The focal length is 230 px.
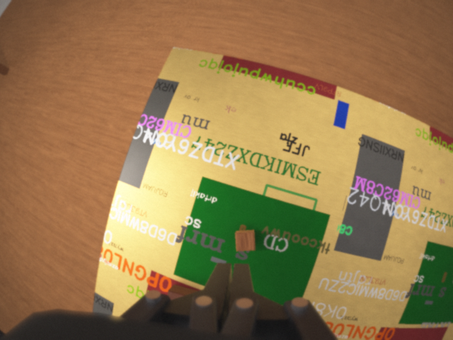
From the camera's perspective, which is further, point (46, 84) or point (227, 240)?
point (46, 84)

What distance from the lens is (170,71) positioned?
344 mm

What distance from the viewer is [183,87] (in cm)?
33.7

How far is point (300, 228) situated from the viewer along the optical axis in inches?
11.38

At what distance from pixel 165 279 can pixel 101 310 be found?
146 millimetres

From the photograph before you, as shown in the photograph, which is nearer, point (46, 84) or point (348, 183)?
point (348, 183)

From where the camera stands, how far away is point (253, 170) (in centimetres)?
30.7

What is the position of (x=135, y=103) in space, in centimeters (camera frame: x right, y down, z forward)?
(-51.5, -37.4, 122.5)

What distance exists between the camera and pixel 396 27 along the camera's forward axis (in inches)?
43.70

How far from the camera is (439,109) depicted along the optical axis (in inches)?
39.48

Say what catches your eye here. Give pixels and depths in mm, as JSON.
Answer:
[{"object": "cube", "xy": [245, 240], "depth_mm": 274}]

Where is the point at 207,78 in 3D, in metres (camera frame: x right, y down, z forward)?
(-0.031, -0.136, 0.334)

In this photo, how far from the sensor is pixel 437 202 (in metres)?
0.264

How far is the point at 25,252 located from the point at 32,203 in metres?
0.403

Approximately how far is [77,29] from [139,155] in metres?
1.937

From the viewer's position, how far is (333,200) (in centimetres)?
28.8

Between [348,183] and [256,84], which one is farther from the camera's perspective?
[256,84]

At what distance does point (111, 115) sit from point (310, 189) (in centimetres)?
126.9
